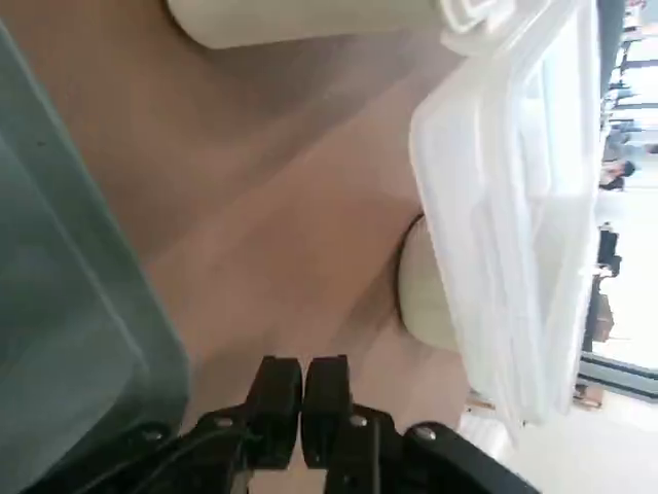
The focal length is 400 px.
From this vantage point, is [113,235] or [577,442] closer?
[113,235]

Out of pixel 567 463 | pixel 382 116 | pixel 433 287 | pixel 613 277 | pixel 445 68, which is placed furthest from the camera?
pixel 613 277

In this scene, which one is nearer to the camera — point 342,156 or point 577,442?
point 342,156

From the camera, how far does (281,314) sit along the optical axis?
0.735 feet

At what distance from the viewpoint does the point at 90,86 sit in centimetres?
12.7

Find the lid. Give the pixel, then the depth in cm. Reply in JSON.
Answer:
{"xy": [514, 206], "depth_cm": 10.8}

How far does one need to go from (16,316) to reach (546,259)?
28.5cm

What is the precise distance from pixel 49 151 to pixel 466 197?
0.393 feet

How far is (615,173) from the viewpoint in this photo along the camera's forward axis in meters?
5.38

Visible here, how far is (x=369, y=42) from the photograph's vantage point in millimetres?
262

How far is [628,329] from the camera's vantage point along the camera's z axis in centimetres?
426.2

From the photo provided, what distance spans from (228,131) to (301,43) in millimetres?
71

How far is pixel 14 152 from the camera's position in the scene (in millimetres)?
107

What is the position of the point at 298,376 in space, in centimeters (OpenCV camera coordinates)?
(-1.1, 4.1, 13.1)

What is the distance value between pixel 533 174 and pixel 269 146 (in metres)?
0.22

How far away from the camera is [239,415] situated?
0.11m

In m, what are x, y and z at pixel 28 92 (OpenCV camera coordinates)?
(-0.080, -0.042, 0.104)

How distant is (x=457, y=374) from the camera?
1.882 feet
